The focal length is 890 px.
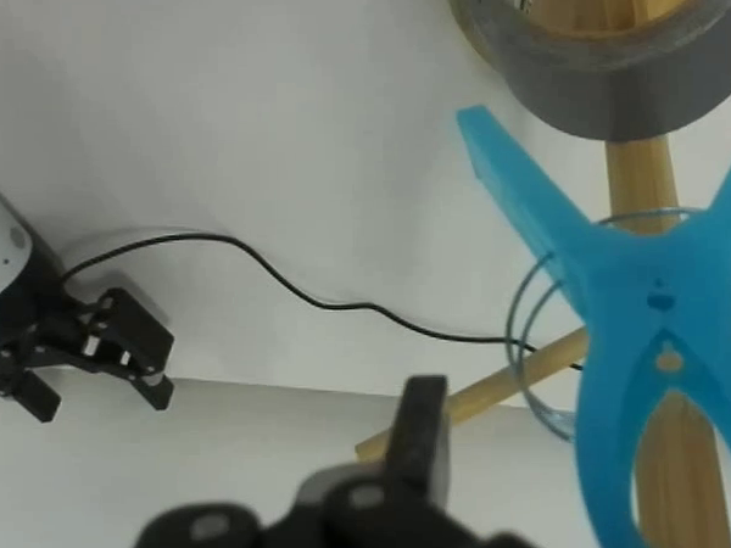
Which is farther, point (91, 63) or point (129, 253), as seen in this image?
point (129, 253)

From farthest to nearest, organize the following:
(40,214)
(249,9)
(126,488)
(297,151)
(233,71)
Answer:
(126,488)
(40,214)
(297,151)
(233,71)
(249,9)

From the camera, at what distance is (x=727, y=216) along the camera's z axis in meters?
0.16

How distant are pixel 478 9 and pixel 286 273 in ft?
1.14

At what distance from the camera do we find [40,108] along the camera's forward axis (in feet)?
1.75

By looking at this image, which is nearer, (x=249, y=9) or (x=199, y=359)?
(x=249, y=9)

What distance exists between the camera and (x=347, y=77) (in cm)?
48.7

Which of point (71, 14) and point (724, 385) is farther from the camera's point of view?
point (71, 14)

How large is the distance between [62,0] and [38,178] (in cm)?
13.4

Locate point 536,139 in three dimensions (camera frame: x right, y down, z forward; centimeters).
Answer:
(9.7, -7.7, 50.1)

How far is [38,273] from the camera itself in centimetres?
59.6

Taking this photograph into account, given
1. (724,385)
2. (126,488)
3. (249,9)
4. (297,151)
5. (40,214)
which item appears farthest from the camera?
(126,488)

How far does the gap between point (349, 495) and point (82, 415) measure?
65.5cm

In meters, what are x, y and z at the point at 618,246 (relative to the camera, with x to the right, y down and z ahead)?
(0.048, -0.005, 0.166)

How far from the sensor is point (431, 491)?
125mm

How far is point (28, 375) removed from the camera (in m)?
0.69

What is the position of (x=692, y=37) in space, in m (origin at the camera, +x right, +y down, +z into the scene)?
(0.097, -0.071, 0.254)

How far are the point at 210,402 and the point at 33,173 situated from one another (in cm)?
23.7

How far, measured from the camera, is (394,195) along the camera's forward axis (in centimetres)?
54.9

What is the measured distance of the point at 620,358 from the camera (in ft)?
0.51

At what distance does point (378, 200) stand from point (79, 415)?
1.068ft

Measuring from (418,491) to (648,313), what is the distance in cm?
6.3

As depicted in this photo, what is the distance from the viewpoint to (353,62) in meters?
0.48
